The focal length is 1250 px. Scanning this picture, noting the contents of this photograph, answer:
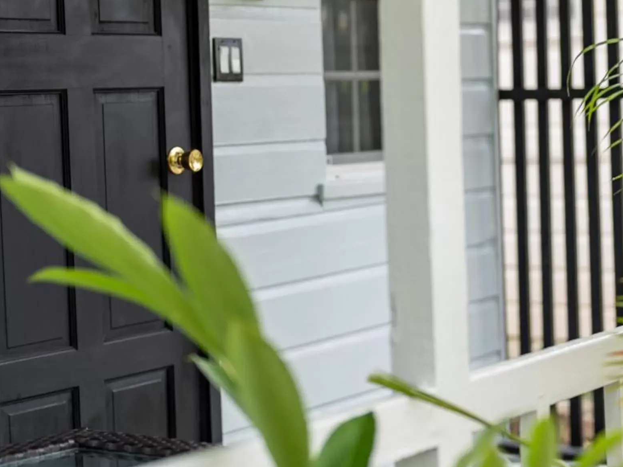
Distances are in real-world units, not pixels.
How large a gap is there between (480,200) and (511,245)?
2.13 metres

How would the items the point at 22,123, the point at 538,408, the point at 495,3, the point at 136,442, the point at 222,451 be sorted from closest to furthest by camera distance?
the point at 222,451 → the point at 538,408 → the point at 136,442 → the point at 22,123 → the point at 495,3

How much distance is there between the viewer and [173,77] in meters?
3.62

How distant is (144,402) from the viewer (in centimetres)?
364

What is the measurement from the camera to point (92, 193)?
11.2 ft

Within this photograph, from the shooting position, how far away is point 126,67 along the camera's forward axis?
3490mm

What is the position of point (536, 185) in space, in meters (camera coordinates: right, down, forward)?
(1.37, -0.29, 7.52)

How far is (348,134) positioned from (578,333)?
1.22 m

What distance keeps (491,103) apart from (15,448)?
9.44ft

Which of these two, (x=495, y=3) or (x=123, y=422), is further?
(x=495, y=3)

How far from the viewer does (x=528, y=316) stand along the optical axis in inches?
193

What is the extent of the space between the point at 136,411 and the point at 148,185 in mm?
643

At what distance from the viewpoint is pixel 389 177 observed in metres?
1.69

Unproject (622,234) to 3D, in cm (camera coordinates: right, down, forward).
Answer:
(110, 1, 436)

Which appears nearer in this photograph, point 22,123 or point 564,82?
point 22,123

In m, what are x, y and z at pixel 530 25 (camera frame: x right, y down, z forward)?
(1.22, -1.16, 6.86)

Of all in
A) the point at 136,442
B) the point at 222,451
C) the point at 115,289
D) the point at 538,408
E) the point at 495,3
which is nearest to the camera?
the point at 115,289

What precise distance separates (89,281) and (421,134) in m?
0.64

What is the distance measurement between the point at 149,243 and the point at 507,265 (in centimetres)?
400

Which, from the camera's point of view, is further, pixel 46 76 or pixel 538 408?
pixel 46 76

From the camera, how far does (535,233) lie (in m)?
7.03

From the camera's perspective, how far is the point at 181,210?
1083 millimetres

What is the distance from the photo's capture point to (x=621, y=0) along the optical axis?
684cm
